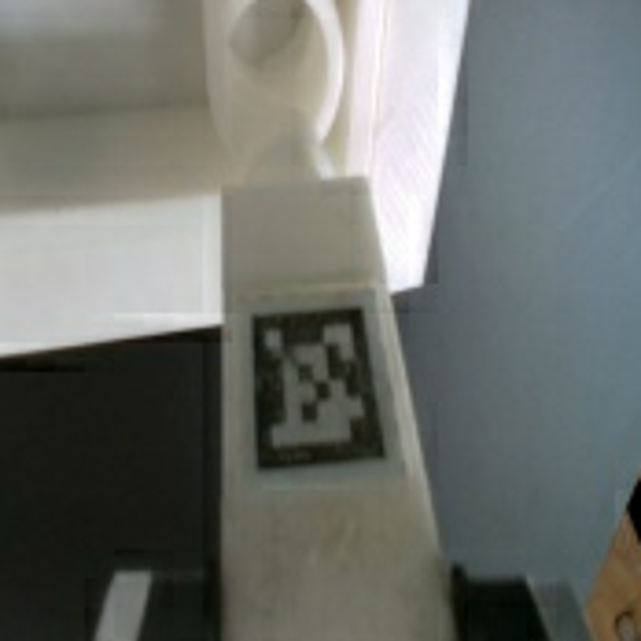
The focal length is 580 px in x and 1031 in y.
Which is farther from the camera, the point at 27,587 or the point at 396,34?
the point at 27,587

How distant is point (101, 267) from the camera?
0.150m

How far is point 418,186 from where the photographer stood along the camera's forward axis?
161mm

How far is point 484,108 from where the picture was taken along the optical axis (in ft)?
0.628

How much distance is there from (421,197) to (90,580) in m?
0.179

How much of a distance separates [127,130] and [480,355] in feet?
0.491

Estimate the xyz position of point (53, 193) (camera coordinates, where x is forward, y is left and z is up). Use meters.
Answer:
(0.145, 0.067, 0.018)

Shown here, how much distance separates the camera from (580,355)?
25.3cm

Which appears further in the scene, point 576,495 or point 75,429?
point 576,495

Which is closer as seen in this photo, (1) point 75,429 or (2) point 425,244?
(2) point 425,244

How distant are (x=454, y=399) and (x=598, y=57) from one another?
9.4cm

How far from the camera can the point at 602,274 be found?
235 millimetres

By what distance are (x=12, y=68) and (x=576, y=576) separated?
0.312m

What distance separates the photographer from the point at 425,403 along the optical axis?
0.246m

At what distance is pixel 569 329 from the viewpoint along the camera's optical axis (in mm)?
244

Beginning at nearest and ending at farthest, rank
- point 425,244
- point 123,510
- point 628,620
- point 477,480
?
1. point 425,244
2. point 123,510
3. point 477,480
4. point 628,620

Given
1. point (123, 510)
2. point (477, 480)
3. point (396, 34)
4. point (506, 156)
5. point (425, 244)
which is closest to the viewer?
point (396, 34)

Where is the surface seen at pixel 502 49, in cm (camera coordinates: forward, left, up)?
(18.4, -5.7, 4.8)

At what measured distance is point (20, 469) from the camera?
0.218 m

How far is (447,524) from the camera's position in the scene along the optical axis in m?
0.287

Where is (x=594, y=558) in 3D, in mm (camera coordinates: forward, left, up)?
(328, -150, -73)

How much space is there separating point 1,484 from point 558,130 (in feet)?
0.708

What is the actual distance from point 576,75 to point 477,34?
3.8cm
